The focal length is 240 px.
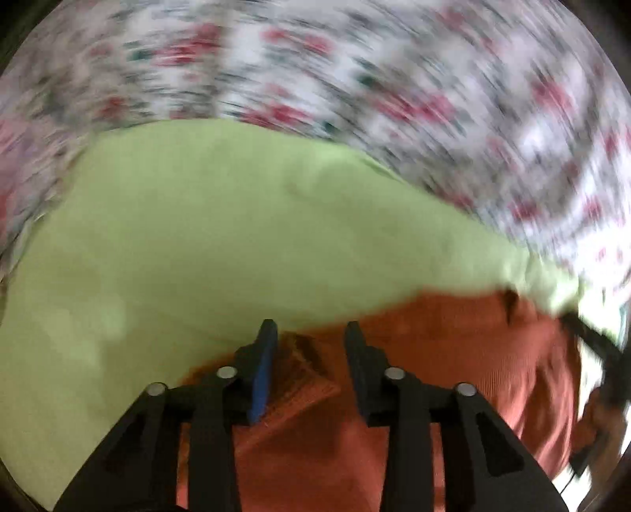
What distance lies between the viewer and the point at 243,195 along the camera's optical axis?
0.551 feet

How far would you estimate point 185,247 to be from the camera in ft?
0.498

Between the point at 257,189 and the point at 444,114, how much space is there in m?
0.151

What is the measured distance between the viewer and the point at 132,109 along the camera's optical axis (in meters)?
0.146

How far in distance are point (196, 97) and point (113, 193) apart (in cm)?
10.4

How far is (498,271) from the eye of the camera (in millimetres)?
204

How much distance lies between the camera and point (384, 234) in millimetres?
182

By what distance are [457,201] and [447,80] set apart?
0.392ft

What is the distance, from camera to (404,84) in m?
0.123

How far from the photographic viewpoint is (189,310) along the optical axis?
14.4 cm

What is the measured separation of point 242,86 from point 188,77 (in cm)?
4.7

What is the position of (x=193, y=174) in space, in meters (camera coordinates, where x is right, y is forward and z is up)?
(-0.090, 0.162, 0.068)

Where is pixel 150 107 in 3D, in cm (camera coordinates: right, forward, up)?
(-14.4, 14.9, 14.1)

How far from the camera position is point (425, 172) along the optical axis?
0.599 feet

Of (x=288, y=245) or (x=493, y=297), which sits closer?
(x=288, y=245)

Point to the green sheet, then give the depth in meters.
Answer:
[237, 236], 0.162 meters

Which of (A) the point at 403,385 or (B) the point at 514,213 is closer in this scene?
(A) the point at 403,385

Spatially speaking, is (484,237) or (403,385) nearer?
(403,385)
